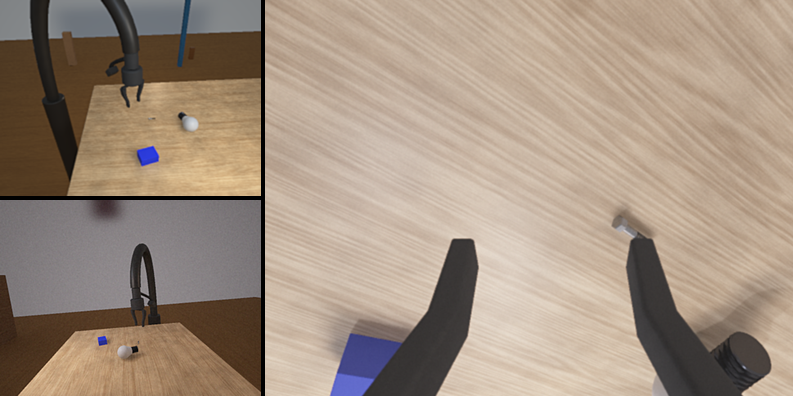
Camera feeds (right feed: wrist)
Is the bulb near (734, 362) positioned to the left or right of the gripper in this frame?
right
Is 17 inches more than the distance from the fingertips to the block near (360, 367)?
yes
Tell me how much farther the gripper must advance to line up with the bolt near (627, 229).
2 inches
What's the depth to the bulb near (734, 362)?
9 inches
